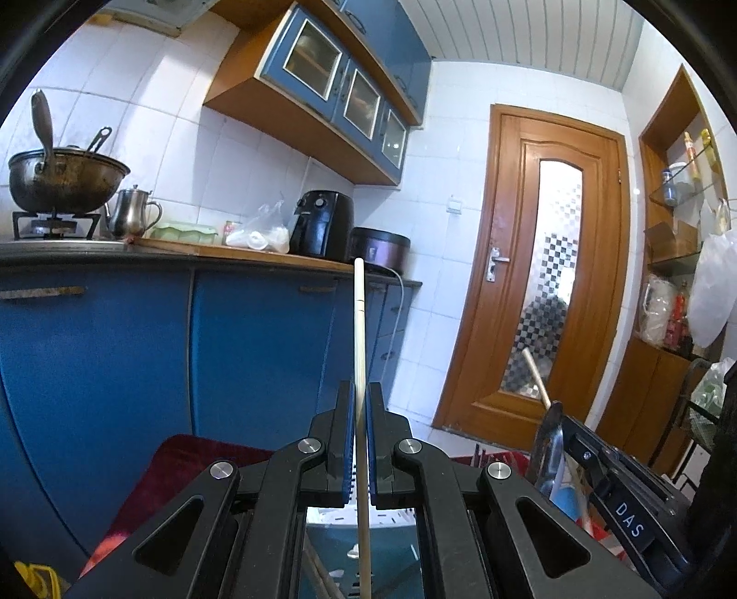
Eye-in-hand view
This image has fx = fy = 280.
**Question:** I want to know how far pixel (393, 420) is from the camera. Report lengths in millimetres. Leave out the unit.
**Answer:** 96

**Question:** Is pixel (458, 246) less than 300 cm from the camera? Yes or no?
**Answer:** Yes

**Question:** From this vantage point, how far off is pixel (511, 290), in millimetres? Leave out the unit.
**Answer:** 1300

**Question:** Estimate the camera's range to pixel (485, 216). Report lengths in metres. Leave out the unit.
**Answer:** 1.326

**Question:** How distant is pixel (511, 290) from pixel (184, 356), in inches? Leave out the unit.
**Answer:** 54.8

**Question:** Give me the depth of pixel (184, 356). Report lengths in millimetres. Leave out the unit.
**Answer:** 445

